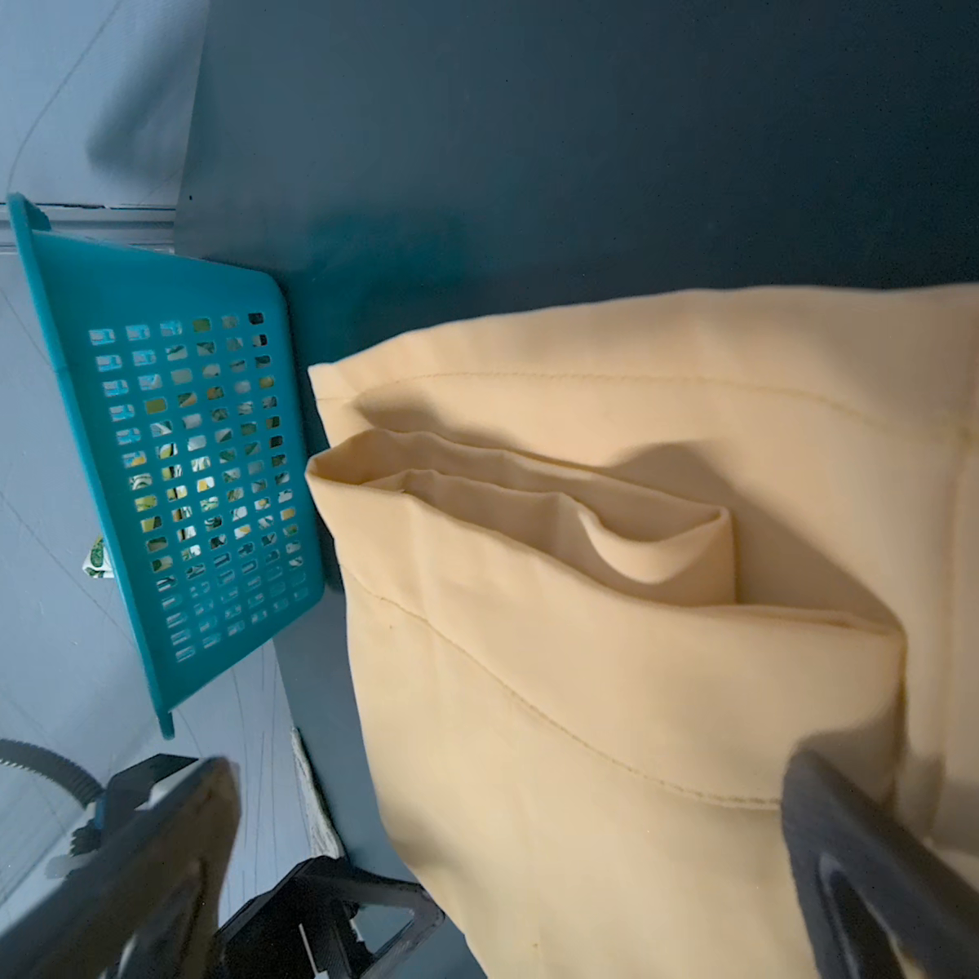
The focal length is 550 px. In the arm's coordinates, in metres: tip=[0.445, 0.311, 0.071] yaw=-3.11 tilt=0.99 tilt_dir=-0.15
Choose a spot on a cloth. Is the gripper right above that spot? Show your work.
Cloth: at (711, 528)
Where the gripper would land: (624, 713)
Offset right in the picture ~ 0.010 m
Offset up in the picture ~ 0.040 m
Picture right, in the arm's axes = (cos(yaw), sin(yaw)) = (cos(-3.11), sin(-3.11)) = (-1.000, -0.032)
Picture up, in the arm's axes = (-sin(yaw), cos(yaw)) = (0.032, -1.000)
Move = offset right * picture right + offset up * picture up = 0.010 * (-1.000, -0.032) + 0.040 * (0.032, -1.000) = (-0.009, -0.040) m
Goal = tip + move = (0.445, 0.311) + (-0.009, -0.040) = (0.436, 0.271) m
Distance to move = sqrt((-0.009)**2 + (-0.040)**2) = 0.041 m
Lined up (within 0.02 m)? 0.041 >= 0.02, so no
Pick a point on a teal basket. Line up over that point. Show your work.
Teal basket: at (168, 334)
Where the gripper would land: (624, 713)
Offset right in the picture ~ -0.246 m
Offset up in the picture ~ 0.055 m
Picture right, in the arm's axes = (cos(yaw), sin(yaw)) = (cos(-3.11), sin(-3.11)) = (-1.000, -0.032)
Picture up, in the arm's axes = (-sin(yaw), cos(yaw)) = (0.032, -1.000)
Move = offset right * picture right + offset up * picture up = -0.246 * (-1.000, -0.032) + 0.055 * (0.032, -1.000) = (0.248, -0.047) m
Goal = tip + move = (0.445, 0.311) + (0.248, -0.047) = (0.693, 0.264) m
Distance to move = sqrt(0.248**2 + (-0.047)**2) = 0.252 m
Lined up already (within 0.02 m)? 0.252 >= 0.02, so no
